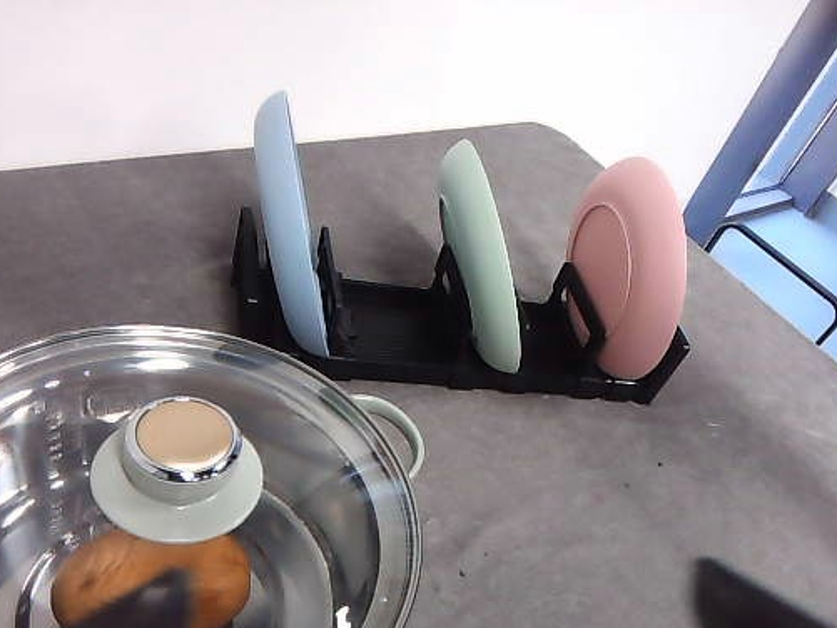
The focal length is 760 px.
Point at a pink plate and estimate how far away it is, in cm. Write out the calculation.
Pixel: (625, 241)
Opposite edges: (605, 168), (659, 358)
Apparent span = √((659 − 605)² + (358 − 168)²) = 198 px
Physical span ≈ 17.8 cm
Depth = focal length × physical span / apparent span = 760 × 17.8 / 198 = 68.3 cm
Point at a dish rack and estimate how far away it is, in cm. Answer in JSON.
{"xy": [391, 333], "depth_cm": 70.1}
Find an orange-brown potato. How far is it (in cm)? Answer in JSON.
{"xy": [114, 563], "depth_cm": 37.0}
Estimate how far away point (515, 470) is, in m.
0.641
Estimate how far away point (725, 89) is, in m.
1.506
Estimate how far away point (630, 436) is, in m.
0.722
